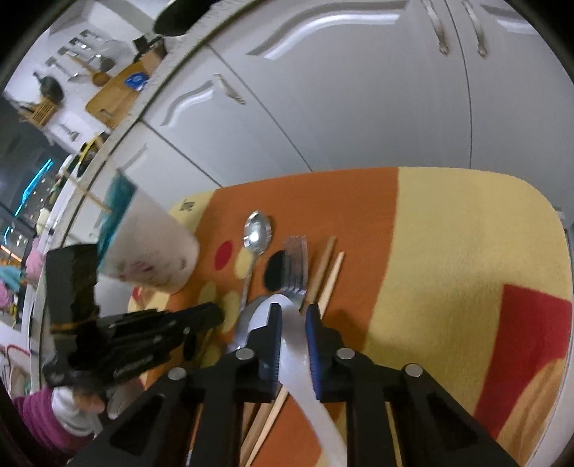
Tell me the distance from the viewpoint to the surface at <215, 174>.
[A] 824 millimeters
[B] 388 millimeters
[A]
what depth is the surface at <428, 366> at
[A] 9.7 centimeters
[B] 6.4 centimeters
[A]
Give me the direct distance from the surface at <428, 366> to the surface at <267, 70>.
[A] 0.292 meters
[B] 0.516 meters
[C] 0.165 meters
[B]
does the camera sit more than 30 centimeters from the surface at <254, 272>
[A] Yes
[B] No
[B]
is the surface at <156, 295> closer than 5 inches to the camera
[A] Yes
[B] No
[B]
